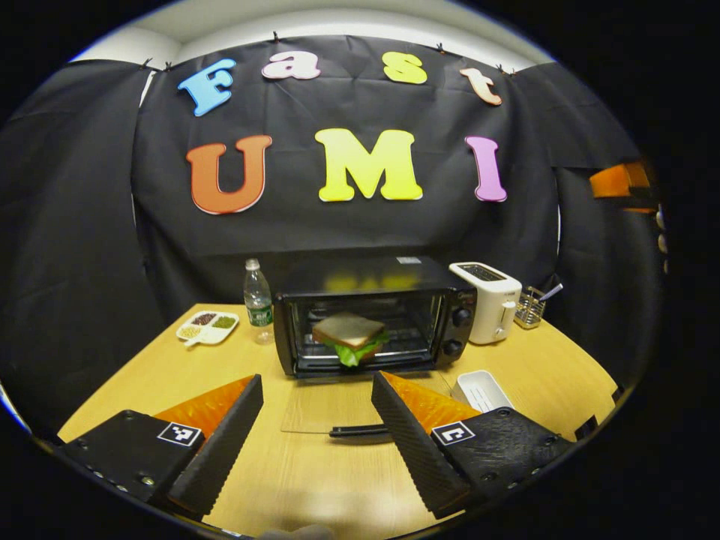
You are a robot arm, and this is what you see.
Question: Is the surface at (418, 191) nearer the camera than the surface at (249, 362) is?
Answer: no

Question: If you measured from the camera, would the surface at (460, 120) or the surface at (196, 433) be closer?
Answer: the surface at (196, 433)

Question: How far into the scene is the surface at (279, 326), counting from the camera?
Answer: 34.6 cm

